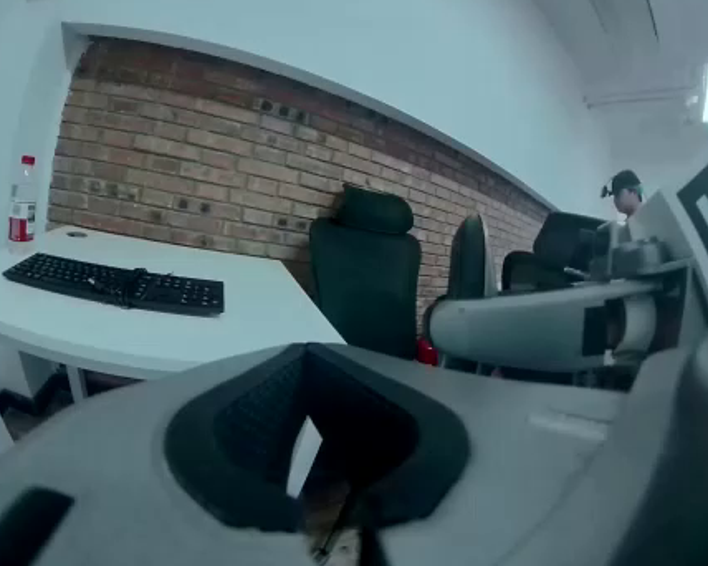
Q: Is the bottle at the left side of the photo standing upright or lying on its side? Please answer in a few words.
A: Standing upright
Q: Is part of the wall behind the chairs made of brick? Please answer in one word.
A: Yes
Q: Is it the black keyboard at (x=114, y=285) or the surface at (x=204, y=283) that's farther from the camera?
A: the surface at (x=204, y=283)
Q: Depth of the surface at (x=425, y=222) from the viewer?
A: approximately 1.237 m
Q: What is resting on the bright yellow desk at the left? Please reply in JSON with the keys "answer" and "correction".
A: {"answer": "a keyboard and a bottle", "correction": "The desk is white, not bright yellow."}
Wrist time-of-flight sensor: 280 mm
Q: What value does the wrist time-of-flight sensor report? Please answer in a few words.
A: 280 mm
